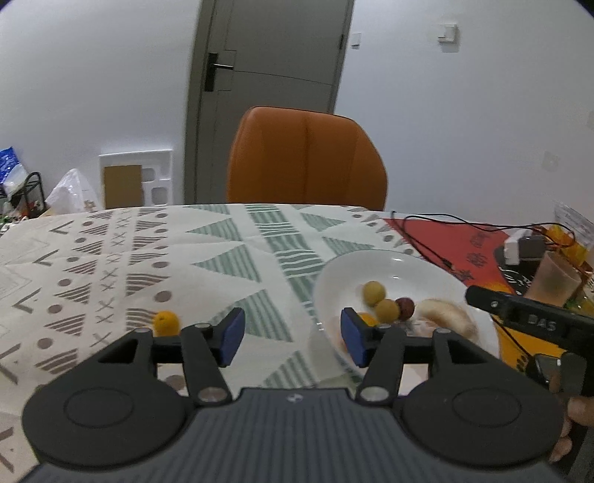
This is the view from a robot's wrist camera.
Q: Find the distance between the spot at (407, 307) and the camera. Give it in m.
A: The z-distance from the camera to the spot at (407, 307) is 0.262 metres.
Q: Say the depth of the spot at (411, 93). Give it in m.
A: The spot at (411, 93) lies at roughly 0.979 metres from the camera.
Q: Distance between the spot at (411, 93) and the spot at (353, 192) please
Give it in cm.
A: The Euclidean distance from the spot at (411, 93) to the spot at (353, 192) measures 62.8 centimetres.
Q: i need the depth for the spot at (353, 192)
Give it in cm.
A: The spot at (353, 192) sits 79.1 centimetres from the camera.
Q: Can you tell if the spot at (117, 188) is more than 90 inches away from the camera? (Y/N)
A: N
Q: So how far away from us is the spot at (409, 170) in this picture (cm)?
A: From the lens, the spot at (409, 170) is about 107.8 centimetres away.
